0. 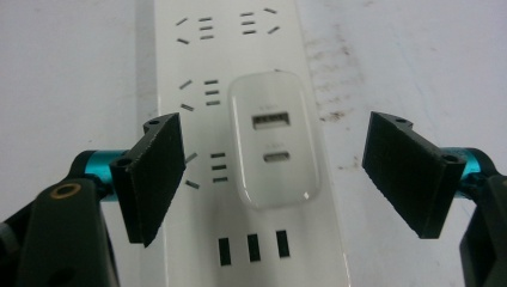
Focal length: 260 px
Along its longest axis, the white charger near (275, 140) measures 7.3 cm.
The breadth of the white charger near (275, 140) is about 4.0 cm.
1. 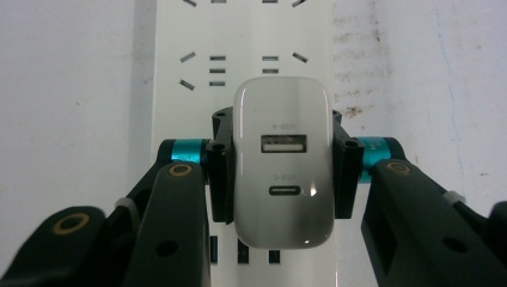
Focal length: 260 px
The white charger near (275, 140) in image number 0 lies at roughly 13.6 cm from the camera.
